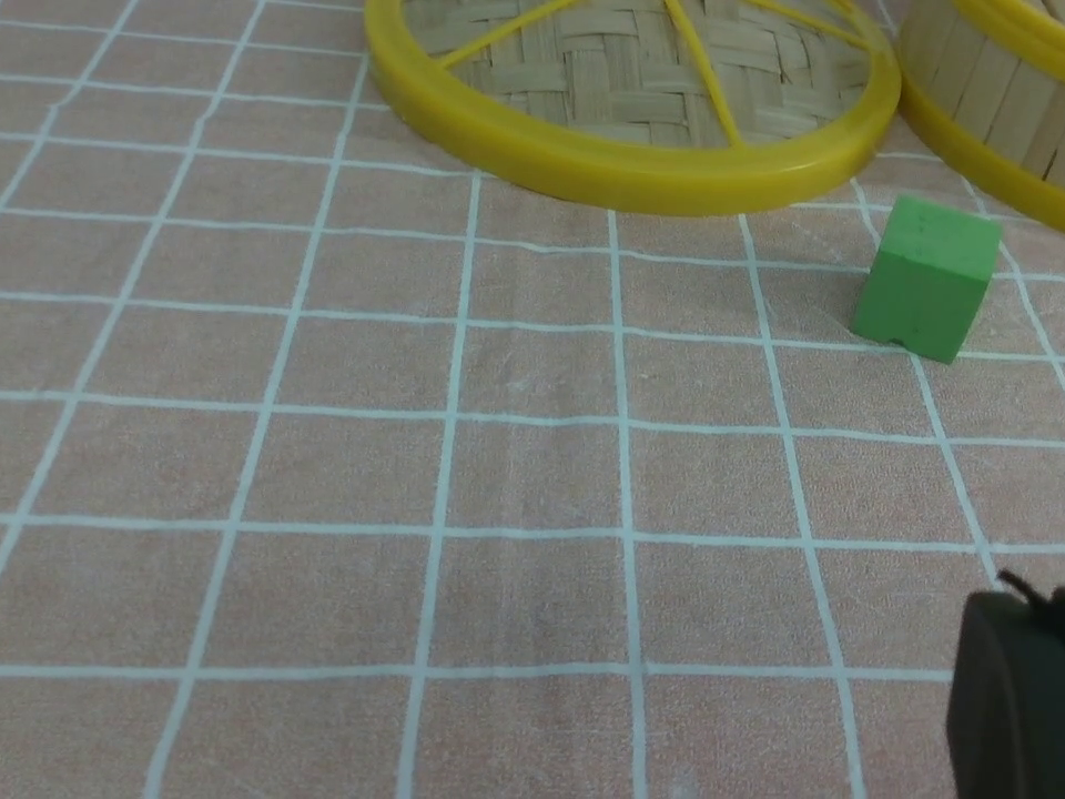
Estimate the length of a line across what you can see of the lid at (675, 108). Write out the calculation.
Physical size ≈ 19.1 cm
Opposite edges: (392, 108), (894, 108)
Size in the image = 894 - 392 = 502 px
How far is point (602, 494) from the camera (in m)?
0.257
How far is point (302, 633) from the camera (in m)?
0.217
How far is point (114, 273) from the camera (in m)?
0.288
